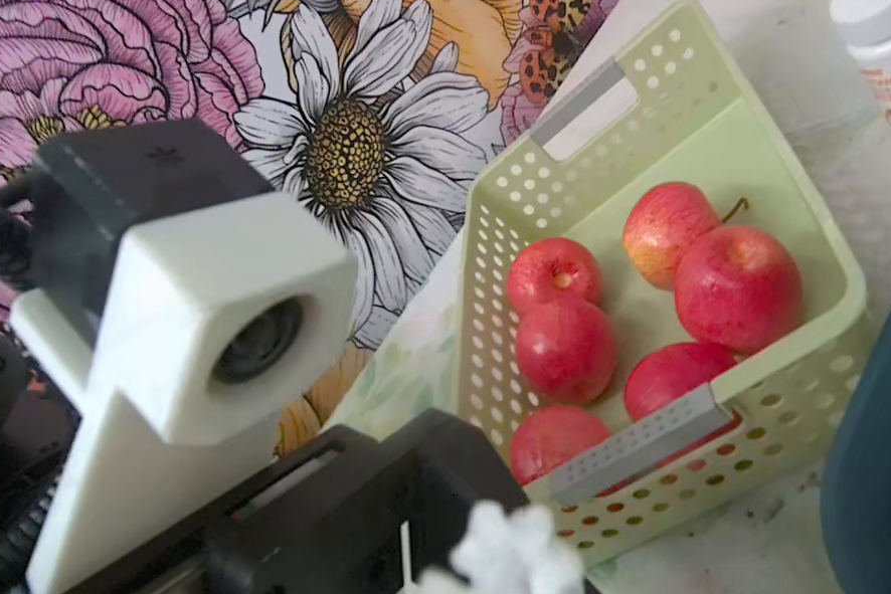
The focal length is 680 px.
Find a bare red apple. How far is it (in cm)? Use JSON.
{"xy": [565, 340], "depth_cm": 37.9}
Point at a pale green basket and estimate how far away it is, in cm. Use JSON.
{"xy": [699, 135], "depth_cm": 48.8}
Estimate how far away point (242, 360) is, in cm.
10.3
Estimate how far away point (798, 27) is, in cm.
48.7
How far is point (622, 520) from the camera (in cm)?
31.1
